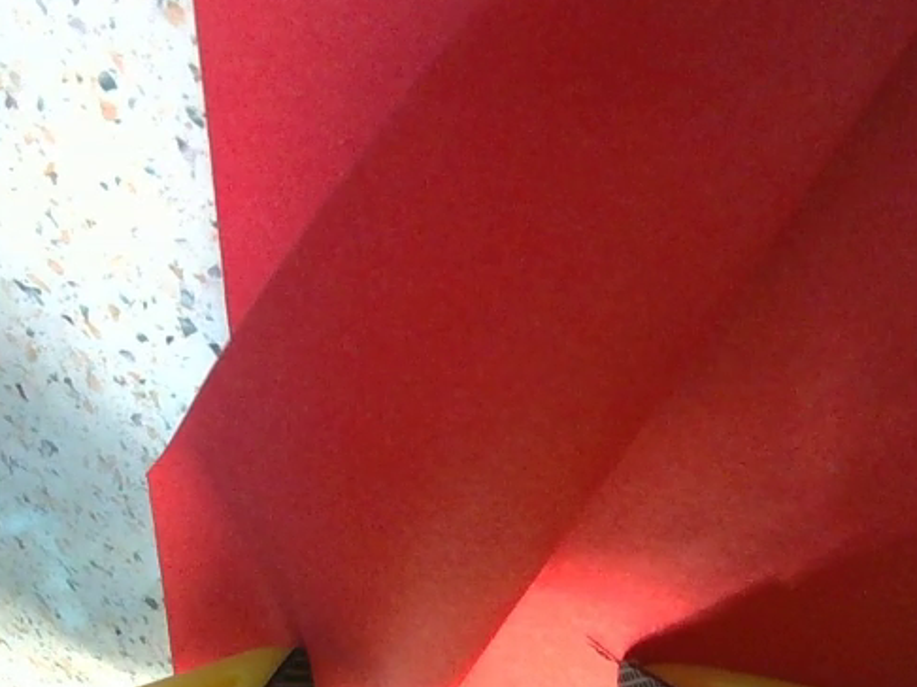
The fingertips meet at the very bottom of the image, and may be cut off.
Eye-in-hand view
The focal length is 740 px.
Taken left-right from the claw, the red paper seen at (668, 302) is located 0.7 in to the right.
